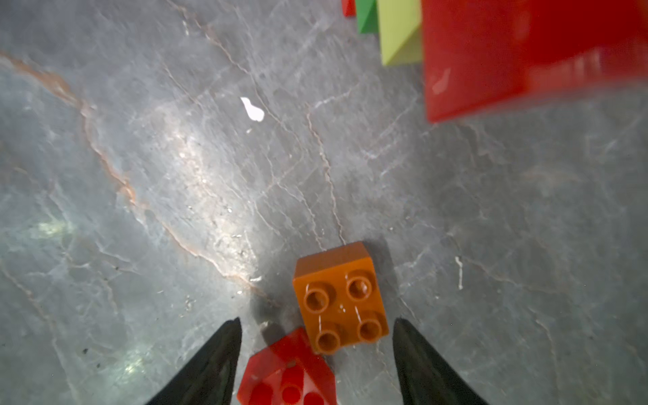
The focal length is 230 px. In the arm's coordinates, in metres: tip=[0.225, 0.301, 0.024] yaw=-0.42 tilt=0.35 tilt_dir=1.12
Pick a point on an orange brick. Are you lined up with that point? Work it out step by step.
Orange brick: pixel (334, 280)
Spot straight below the gripper: (319, 331)
Error right in the picture ≈ 0.006 m
Error up in the picture ≈ 0.023 m
Picture right, in the arm's axes = (cos(yaw), sin(yaw)) = (cos(-0.42), sin(-0.42)) = (0.913, -0.408)
Picture up, in the arm's axes = (-sin(yaw), cos(yaw)) = (0.408, 0.913)
Move = error right × picture right + error up × picture up = 0.006 × (0.913, -0.408) + 0.023 × (0.408, 0.913) = (0.015, 0.019) m
New position = tip + move = (0.225, 0.301) + (0.015, 0.019) = (0.240, 0.320) m
Length of the move = √(0.015² + 0.019²) = 0.024 m
Lined up (within 0.02 m)? 0.024 ≥ 0.02, so no
